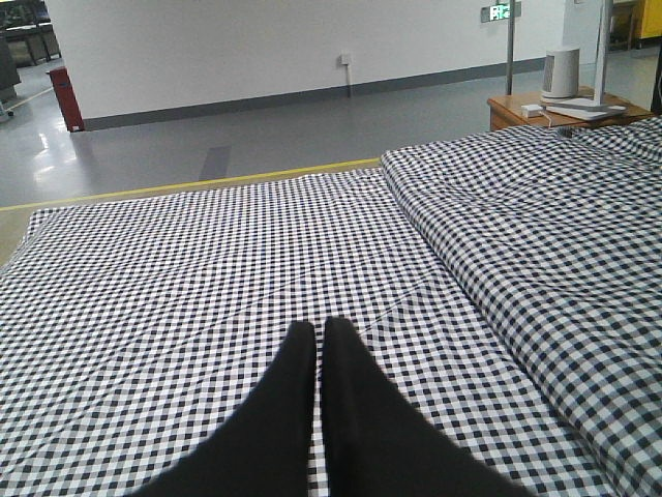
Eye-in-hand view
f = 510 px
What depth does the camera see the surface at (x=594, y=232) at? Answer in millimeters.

916 mm.

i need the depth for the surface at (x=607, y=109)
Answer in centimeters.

161.6 cm.

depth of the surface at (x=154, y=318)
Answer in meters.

0.962 m.

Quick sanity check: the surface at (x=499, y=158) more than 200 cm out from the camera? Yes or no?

No.

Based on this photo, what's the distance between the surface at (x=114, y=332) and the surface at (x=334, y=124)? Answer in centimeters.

316.3 cm.

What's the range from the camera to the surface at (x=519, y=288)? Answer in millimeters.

770 mm.

